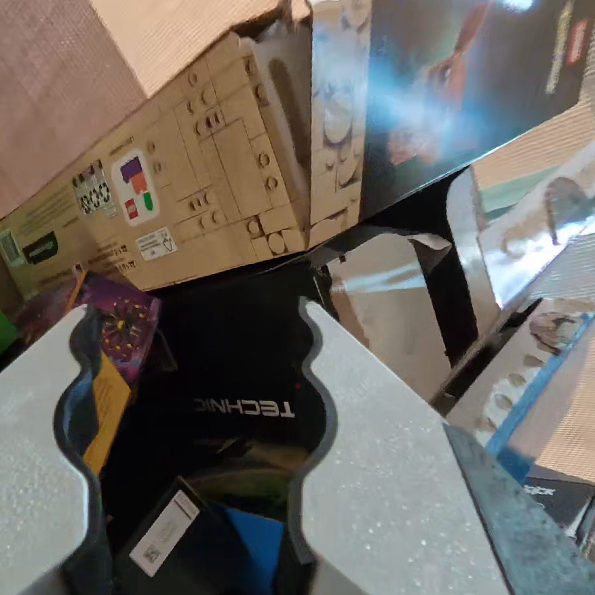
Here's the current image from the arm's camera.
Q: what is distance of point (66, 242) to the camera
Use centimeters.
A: About 30.0 centimeters.
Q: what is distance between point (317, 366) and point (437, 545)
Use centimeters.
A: About 4.2 centimeters apart.
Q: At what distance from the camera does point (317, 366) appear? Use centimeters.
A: About 10.8 centimeters from the camera.
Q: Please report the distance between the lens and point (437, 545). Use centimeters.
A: About 7.3 centimeters.
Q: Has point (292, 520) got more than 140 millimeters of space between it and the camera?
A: No
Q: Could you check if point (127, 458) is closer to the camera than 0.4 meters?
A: Yes
